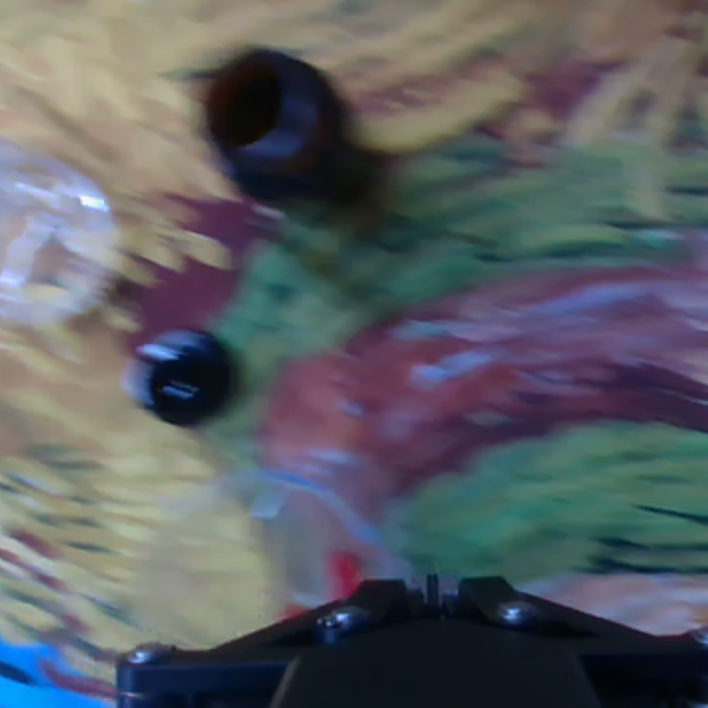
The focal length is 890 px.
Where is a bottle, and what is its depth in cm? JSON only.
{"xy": [276, 120], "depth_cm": 31.9}
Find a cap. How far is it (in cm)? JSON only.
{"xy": [181, 374], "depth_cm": 40.8}
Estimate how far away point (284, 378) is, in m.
0.41
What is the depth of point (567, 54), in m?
0.40
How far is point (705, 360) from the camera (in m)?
0.39
